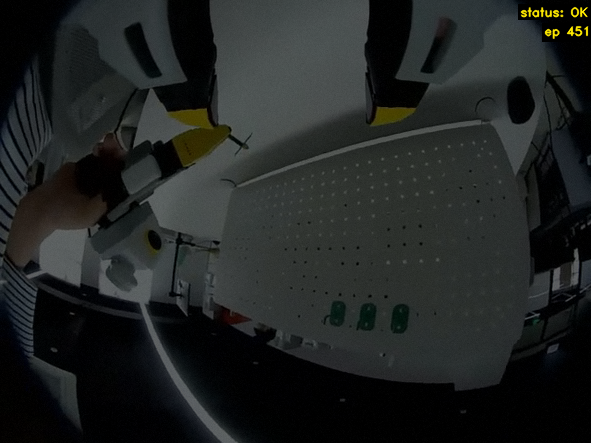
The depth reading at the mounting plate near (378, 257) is 27.7 cm.
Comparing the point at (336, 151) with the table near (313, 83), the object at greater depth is the point at (336, 151).
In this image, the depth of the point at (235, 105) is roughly 29.1 cm.
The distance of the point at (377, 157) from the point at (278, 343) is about 310.8 cm.
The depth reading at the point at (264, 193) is 50.3 cm.
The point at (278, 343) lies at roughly 257.9 cm from the camera.
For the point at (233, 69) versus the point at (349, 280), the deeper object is the point at (349, 280).
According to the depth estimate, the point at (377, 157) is 32.7 cm from the camera.
